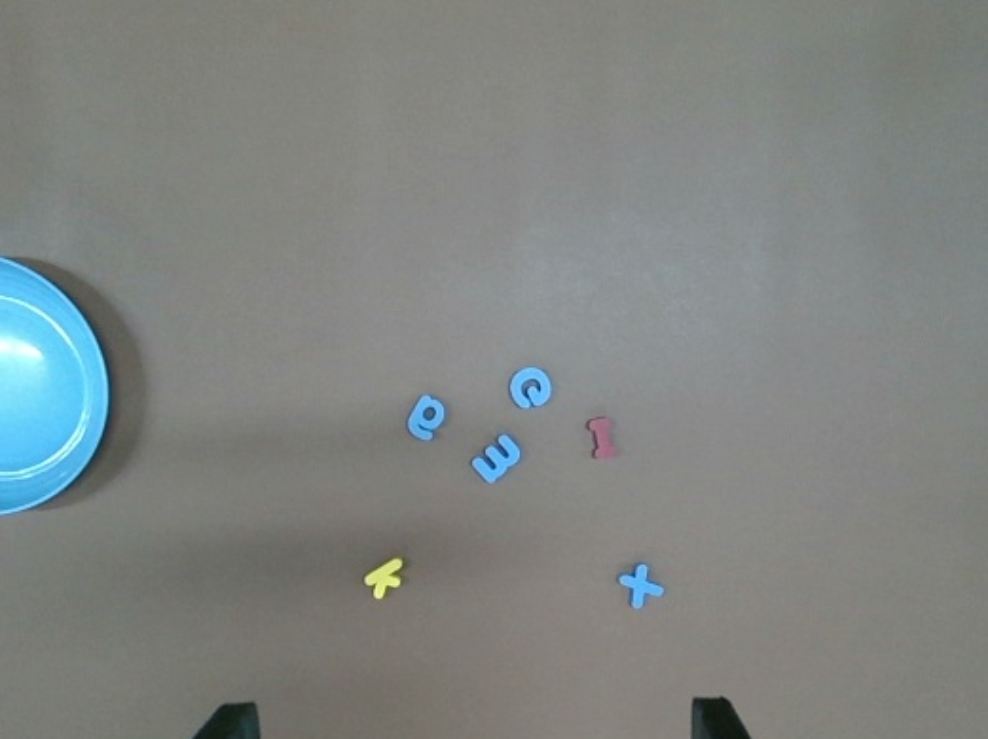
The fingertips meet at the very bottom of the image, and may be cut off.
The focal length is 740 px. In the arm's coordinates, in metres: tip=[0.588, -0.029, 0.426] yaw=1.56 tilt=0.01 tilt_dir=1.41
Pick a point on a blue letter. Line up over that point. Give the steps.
Blue letter: at (494, 461)
Spot straight below the gripper: (500, 457)
Offset right in the picture ≈ -0.006 m
Offset up in the picture ≈ -0.003 m
Picture right, in the arm's axes = (cos(yaw), sin(yaw)) = (cos(1.56), sin(1.56)) = (0.011, 1.000)
Picture up, in the arm's axes = (-sin(yaw), cos(yaw)) = (-1.000, 0.011)
Move = offset right * picture right + offset up * picture up = -0.006 * (0.011, 1.000) + (-0.003) * (-1.000, 0.011) = (0.003, -0.006) m
Target = tip + move = (0.588, -0.029) + (0.003, -0.006) = (0.591, -0.035) m
Distance to move = sqrt(0.003^2 + (-0.006)^2) = 0.007 m
Lined up to begin with (within 0.02 m)? 0.007 < 0.02, so yes
